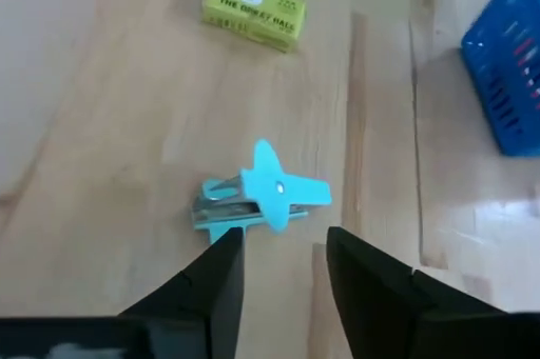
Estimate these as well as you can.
Question: Which half of a non-mirrored copy of this photo contains the part of the blue basket at (538,98), right or left? Answer in JSON.
Answer: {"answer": "right"}

Question: Moving sideways at a steady speed, the blue basket at (538,98) would exit the picture slowest by heading which way, right or left? Answer in JSON.
Answer: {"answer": "left"}

